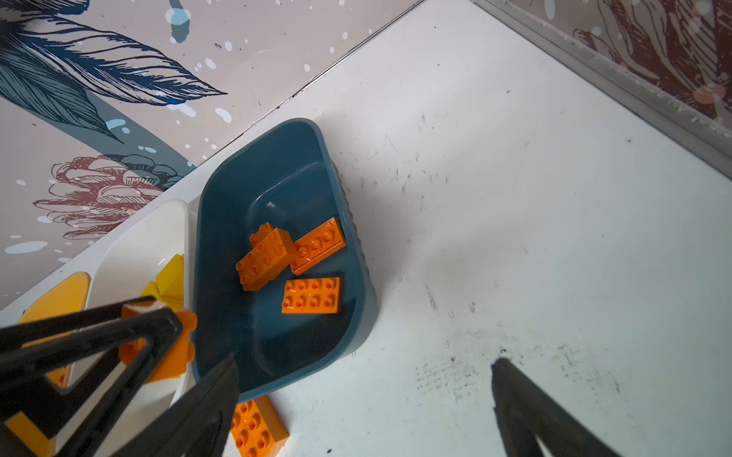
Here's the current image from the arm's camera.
claw tip to the teal container located at (356, 257) distance (mm): 100
